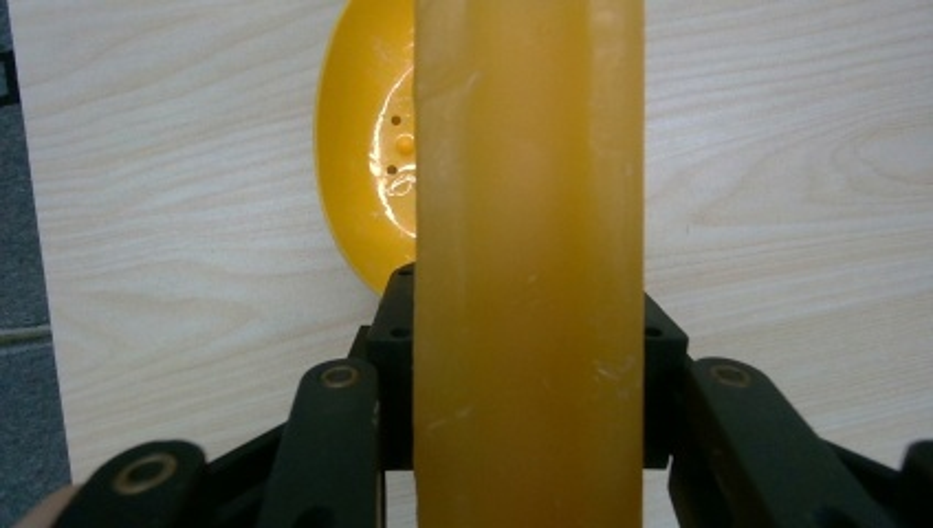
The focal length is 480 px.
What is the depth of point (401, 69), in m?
0.187
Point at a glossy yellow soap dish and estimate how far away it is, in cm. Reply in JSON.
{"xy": [364, 126], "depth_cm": 18.0}
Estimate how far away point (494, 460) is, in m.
0.066
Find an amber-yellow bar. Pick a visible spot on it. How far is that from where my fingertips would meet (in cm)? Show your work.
Where the fingertips would meet: pixel (510, 291), depth ≈ 11.2 cm
Amber-yellow bar: pixel (529, 64), depth ≈ 6.3 cm
Ahead = object depth − fingertip depth = 6.3 − 11.2 = -4.9 cm
Right of the fingertips ≈ -0.2 cm
Down from the fingertips ≈ -3.3 cm
Distance = √(ahead² + right² + down²) = √((-4.9)² + (-0.2)² + (-3.3)²) = 5.9 cm
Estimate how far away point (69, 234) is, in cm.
20.7
